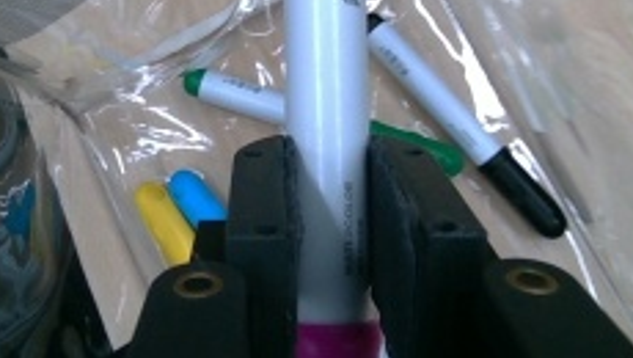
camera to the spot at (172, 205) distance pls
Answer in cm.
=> 27.8 centimetres.
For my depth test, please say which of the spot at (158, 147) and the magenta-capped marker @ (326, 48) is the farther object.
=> The spot at (158, 147).
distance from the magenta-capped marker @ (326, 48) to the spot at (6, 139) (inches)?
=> 9.9 inches.
